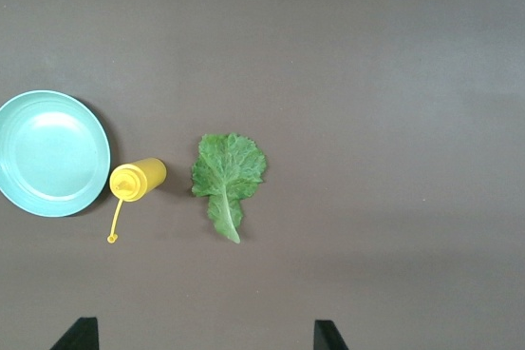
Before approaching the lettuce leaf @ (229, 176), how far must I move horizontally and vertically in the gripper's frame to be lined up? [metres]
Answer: right by 0.008 m and up by 0.040 m
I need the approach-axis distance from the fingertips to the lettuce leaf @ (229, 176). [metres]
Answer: 0.420 m
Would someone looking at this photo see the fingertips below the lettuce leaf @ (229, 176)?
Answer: yes
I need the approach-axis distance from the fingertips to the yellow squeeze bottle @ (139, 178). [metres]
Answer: 0.298 m
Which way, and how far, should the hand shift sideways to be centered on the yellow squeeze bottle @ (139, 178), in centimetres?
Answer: left by 10.3 cm
